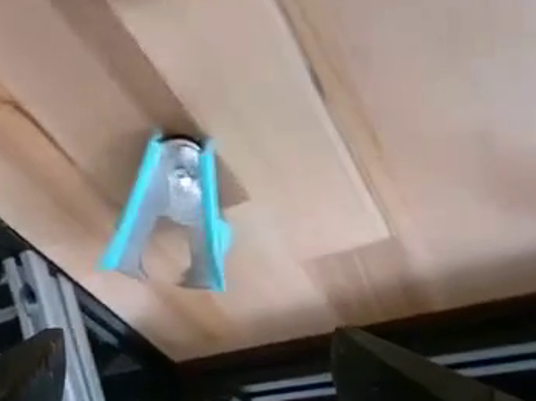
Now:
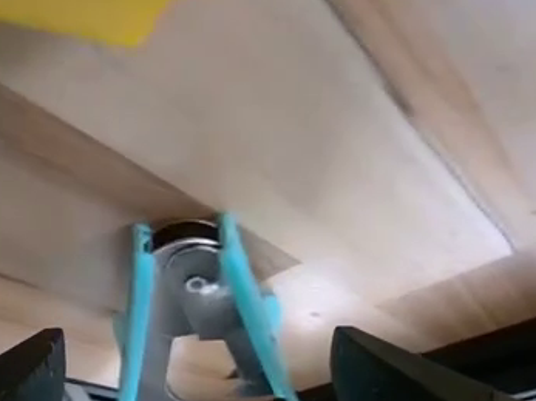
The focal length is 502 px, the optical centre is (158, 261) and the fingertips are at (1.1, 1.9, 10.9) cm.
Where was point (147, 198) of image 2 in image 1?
[165, 110]
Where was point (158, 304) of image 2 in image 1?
[152, 189]
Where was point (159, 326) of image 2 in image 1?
[148, 208]
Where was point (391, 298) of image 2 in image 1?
[309, 258]
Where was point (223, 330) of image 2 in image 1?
[189, 221]
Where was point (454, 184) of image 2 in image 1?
[351, 162]
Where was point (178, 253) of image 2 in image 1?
[173, 148]
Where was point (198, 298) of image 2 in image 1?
[178, 190]
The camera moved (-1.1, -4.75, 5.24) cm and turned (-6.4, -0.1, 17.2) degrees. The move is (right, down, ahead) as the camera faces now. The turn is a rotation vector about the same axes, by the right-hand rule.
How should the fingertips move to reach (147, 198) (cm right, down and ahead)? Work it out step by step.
In image 1: (165, 110)
Lens distortion: small
Without the rotation = (165, 110) rotated by (6.4, 0.1, -17.2) degrees = (111, 52)
Disparity in y = 52 − 198 = -146 px
Pixels from centre = 52 − 261 = -209 px
Depth = (focal length × move down − pixels from centre × move ahead) ÷ disparity = (502 × (-4.75) − (-209) × 5.24) ÷ (-146) = (-2384.5 − (-1095.16)) ÷ (-146) = -1289.34 ÷ (-146) = 8.8 cm
Right of the camera = (x − centre x) × depth ÷ focal length = (147 − 158) × 8.8 ÷ 502 = -0.2 cm
Down from the camera = (y − centre y) × depth ÷ focal length = (198 − 261) × 8.8 ÷ 502 = -1.1 cm
Offset = (right, down, depth) − fingertips = (-0.2, -1.1, 8.8) − (1.1, 1.9, 10.9) = (-1.3, -3.0, -2.1) cm
Between the fingers? no
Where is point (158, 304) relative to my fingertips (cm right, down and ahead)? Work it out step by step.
In image 1: (152, 189)
Lens distortion: small
Without the rotation = (152, 189) rotated by (6.4, 0.1, -17.2) degrees = (123, 136)
Disparity in y = 136 − 304 = -168 px
Pixels from centre = 136 − 261 = -125 px
Depth = (focal length × move down − pixels from centre × move ahead) ÷ disparity = (502 × (-4.75) − (-125) × 5.24) ÷ (-168) = (-2384.5 − (-655)) ÷ (-168) = -1729.5 ÷ (-168) = 10.3 cm
Right of the camera = (x − centre x) × depth ÷ focal length = (158 − 158) × 10.3 ÷ 502 = 0.0 cm
Down from the camera = (y − centre y) × depth ÷ focal length = (304 − 261) × 10.3 ÷ 502 = 0.9 cm
Offset = (right, down, depth) − fingertips = (0.0, 0.9, 10.3) − (1.1, 1.9, 10.9) = (-1.1, -1.0, -0.6) cm
Between the fingers? maybe
